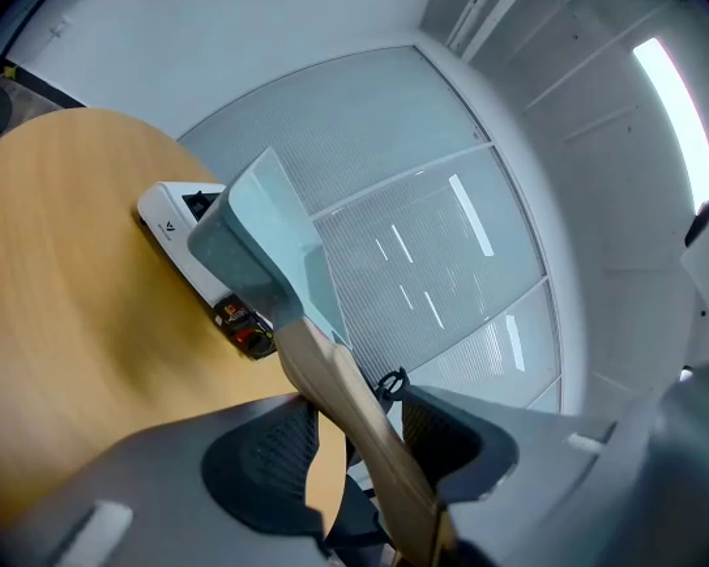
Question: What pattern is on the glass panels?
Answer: The glass panels have thin, closely spaced parallel lines.

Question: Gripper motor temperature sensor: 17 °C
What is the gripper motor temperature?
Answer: 17 °C

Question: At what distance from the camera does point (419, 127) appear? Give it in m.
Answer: about 1.048 metres

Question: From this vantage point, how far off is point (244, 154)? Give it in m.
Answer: about 1.004 metres

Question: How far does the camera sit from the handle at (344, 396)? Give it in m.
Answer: about 0.078 metres

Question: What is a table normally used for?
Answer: A table is normally used for putting things on, such as for working or eating.

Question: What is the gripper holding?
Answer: A wooden handle with a pale blue-green head

